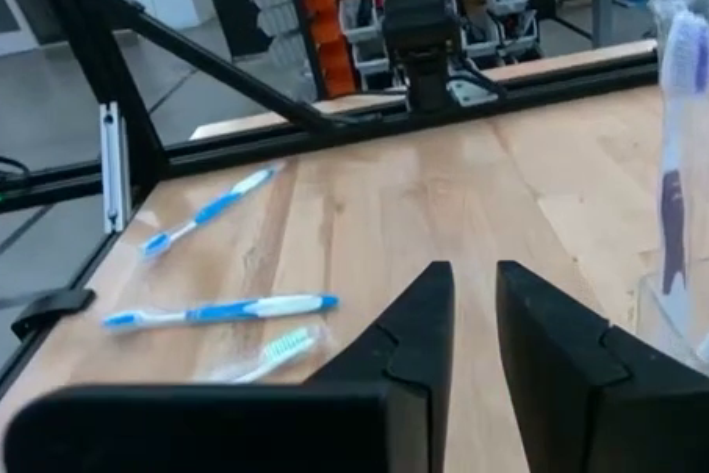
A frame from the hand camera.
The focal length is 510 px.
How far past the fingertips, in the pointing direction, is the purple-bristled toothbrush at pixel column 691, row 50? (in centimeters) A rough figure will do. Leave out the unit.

10

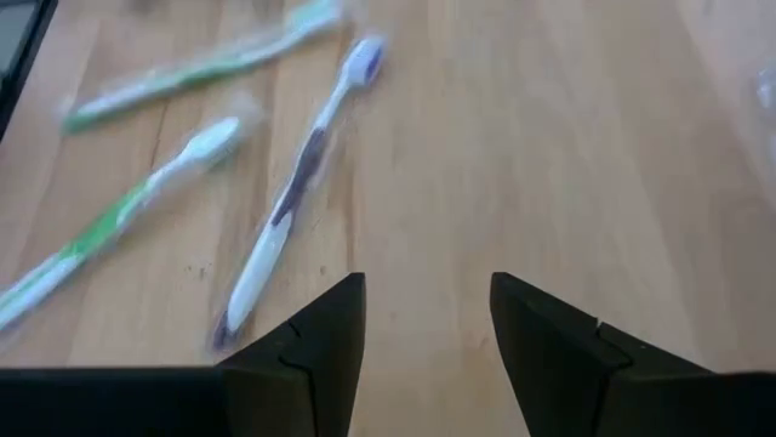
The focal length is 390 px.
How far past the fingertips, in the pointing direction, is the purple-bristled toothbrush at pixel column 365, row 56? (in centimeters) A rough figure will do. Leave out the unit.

14

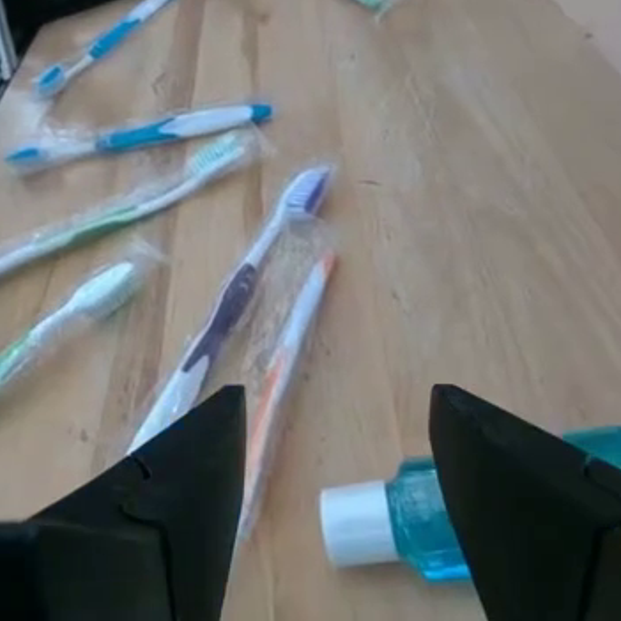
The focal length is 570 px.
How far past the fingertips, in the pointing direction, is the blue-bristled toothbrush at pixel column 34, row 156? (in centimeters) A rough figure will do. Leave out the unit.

30

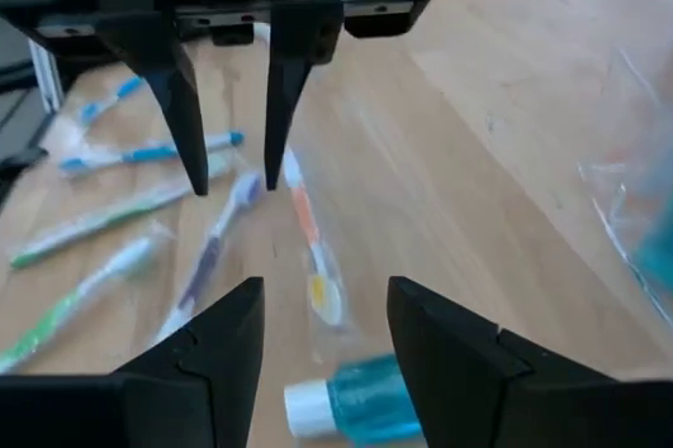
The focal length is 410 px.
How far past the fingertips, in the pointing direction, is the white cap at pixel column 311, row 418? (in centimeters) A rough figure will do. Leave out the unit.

4

